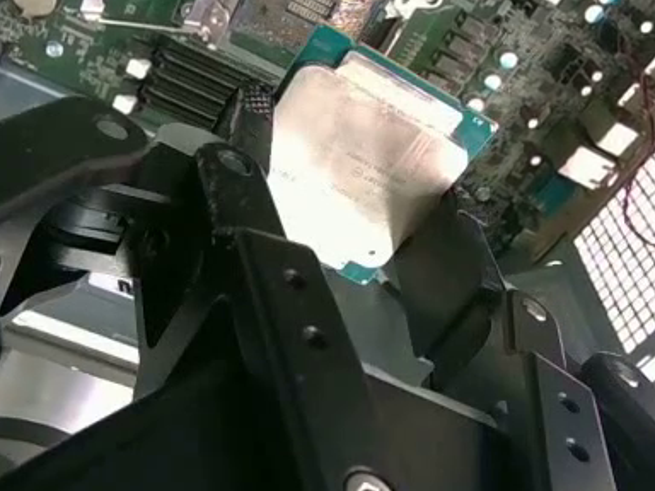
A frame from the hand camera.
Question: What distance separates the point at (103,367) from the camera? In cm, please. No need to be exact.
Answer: 23

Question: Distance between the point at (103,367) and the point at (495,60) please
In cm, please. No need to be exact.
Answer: 22

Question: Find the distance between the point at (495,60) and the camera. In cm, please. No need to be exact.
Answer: 32

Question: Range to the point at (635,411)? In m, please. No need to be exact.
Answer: 0.11

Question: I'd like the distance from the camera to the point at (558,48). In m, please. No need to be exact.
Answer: 0.31

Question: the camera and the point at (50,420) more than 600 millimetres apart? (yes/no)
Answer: no

